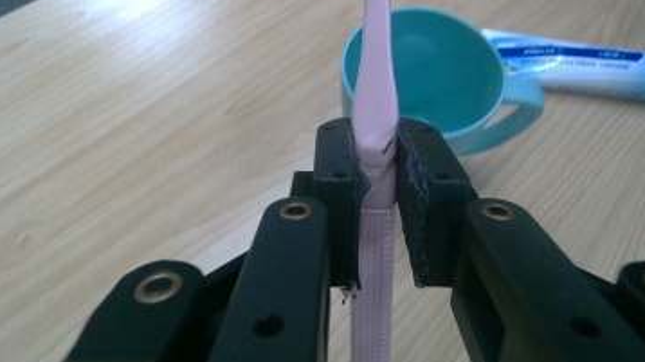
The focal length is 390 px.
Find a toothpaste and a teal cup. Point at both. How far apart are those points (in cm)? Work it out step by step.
Toothpaste: at (575, 67), depth: about 30.9 cm
Teal cup: at (456, 85), depth: about 25.4 cm
Gap across the image: about 11.3 cm
Depth gap = 30.9 - 25.4 = 5.5 cm
Straight-line distance = sqrt(gap across the image^2 + depth gap^2) = sqrt(11.3^2 + 5.5^2) = 12.6 cm
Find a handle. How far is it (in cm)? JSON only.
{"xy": [523, 90], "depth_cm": 21.6}
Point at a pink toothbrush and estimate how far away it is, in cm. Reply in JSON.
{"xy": [373, 107], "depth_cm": 10.4}
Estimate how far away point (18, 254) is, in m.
0.25
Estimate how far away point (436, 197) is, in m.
0.08
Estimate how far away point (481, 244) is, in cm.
6.9
